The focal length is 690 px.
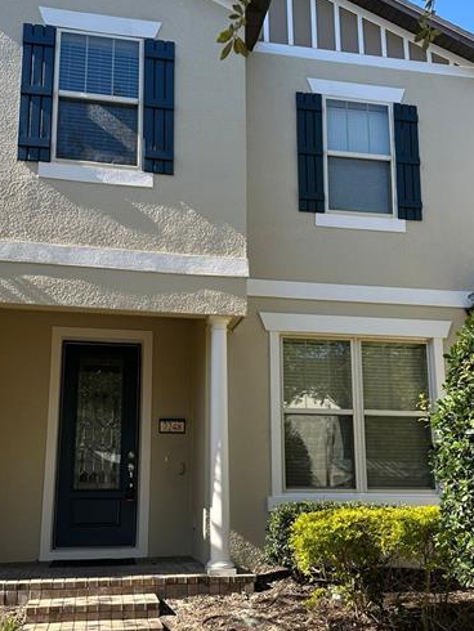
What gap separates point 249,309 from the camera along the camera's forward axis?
807cm

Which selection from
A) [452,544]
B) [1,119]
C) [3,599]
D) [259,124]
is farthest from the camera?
[259,124]

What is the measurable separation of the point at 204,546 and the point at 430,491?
113 inches

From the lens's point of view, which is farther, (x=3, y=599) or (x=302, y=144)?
(x=302, y=144)

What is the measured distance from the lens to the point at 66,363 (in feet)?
26.4

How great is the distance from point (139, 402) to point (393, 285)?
3448 mm

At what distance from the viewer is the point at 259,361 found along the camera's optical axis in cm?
799

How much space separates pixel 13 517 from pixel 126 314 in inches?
102

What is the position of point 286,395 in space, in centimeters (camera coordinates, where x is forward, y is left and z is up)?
(805, -59, -96)

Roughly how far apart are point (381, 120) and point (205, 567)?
606cm

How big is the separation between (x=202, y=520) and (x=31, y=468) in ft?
6.67

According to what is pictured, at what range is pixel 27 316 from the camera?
807 cm

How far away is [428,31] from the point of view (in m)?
3.75

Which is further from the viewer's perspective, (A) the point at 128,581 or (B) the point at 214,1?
(B) the point at 214,1

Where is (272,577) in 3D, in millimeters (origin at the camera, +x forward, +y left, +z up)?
(6894, -366, -2707)

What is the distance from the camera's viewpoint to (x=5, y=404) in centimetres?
777

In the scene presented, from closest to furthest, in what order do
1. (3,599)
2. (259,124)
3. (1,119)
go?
1. (3,599)
2. (1,119)
3. (259,124)

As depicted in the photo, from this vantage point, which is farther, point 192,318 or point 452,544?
point 192,318

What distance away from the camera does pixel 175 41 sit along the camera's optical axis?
7.80 metres

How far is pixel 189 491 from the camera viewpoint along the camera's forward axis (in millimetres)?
7987

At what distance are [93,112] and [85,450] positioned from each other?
375cm

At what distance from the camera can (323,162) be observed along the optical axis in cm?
877

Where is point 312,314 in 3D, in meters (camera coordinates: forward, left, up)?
(8.24, -0.90, 0.00)
